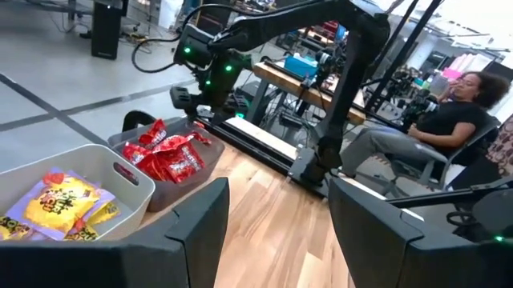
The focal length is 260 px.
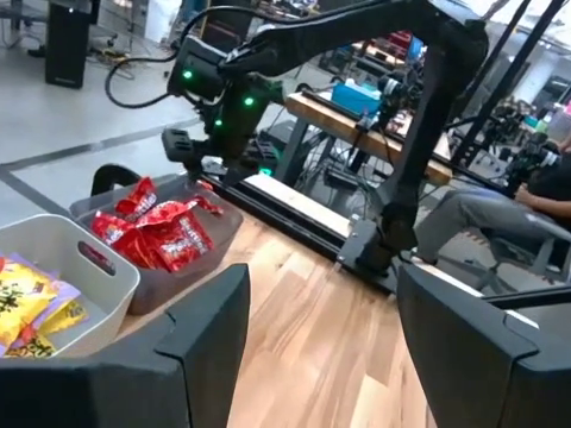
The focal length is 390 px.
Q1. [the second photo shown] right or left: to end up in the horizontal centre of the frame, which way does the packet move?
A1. right

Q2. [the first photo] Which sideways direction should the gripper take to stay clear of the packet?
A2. right

